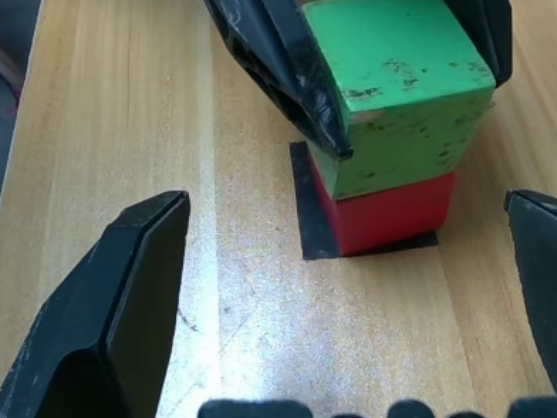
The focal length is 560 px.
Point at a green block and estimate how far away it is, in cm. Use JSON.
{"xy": [415, 83], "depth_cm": 13.7}
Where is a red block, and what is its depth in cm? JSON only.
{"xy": [374, 221], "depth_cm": 18.8}
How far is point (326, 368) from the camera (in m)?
0.18
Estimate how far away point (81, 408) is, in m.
0.08
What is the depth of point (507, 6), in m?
0.15
